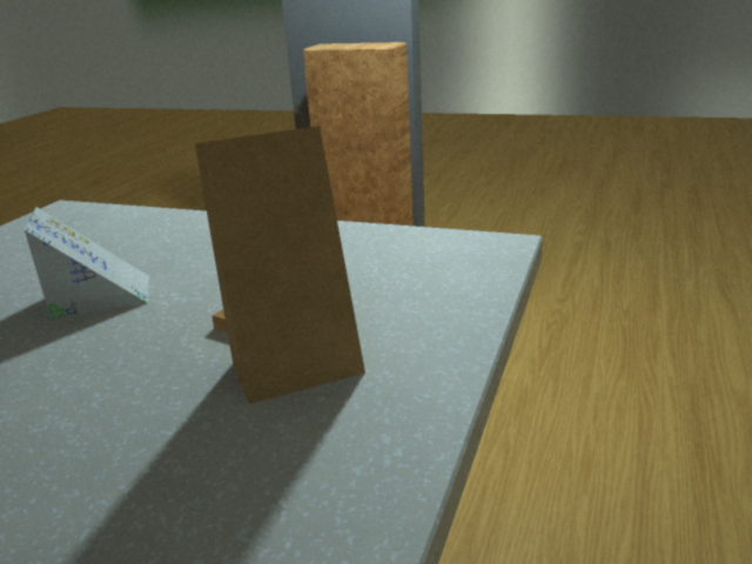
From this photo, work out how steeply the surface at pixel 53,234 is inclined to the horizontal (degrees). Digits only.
46

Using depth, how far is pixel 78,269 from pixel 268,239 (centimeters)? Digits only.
21.6

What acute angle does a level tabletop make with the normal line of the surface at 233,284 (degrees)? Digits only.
19

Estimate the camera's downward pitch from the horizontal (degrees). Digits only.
25

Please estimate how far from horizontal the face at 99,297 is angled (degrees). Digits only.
90

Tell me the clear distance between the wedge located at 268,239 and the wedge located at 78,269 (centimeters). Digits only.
14.3

